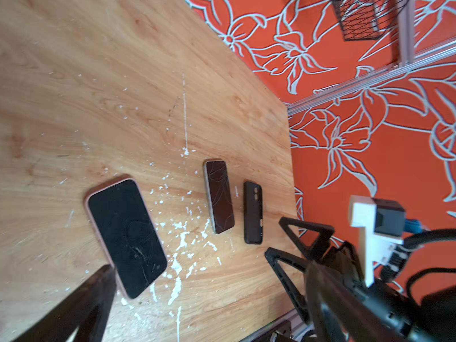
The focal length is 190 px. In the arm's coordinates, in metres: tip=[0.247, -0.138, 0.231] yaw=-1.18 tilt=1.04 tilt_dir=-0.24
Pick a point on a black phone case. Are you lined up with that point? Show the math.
Black phone case: pixel (253, 212)
Where the gripper would land, going straight down: (83, 246)
Offset right in the image: about 0.391 m
Offset up in the image: about 0.059 m
Image right, in the arm's axes = (cos(yaw), sin(yaw)) = (cos(-1.18), sin(-1.18)) = (0.381, -0.925)
Image up, in the arm's axes = (-sin(yaw), cos(yaw)) = (0.925, 0.381)
Move = offset right * image right + offset up * image up = 0.391 * (0.381, -0.925) + 0.059 * (0.925, 0.381) = (0.204, -0.339) m
Goal = tip + move = (0.247, -0.138) + (0.204, -0.339) = (0.451, -0.477) m
Distance to move = sqrt(0.204^2 + (-0.339)^2) = 0.396 m
Lined up (within 0.02 m)? 0.396 >= 0.02, so no
